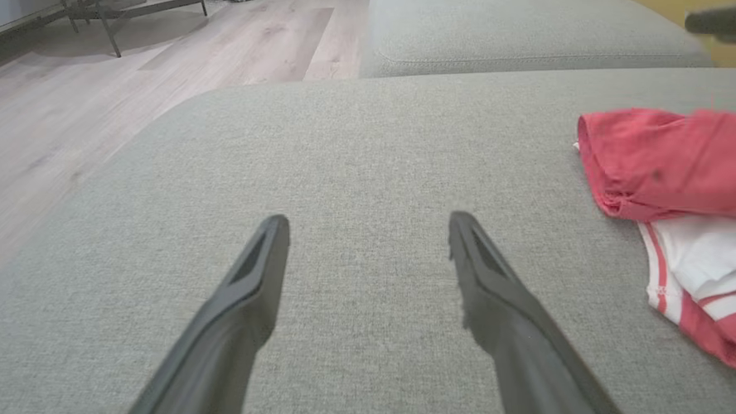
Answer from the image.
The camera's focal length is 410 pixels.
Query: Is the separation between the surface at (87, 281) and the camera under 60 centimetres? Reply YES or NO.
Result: YES
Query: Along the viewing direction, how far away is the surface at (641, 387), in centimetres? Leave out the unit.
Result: 18.3
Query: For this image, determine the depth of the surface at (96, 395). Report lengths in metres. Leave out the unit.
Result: 0.198
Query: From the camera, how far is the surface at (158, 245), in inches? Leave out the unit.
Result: 10.6
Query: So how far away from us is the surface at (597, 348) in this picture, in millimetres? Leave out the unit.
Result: 196
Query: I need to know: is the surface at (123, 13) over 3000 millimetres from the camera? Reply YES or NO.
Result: NO
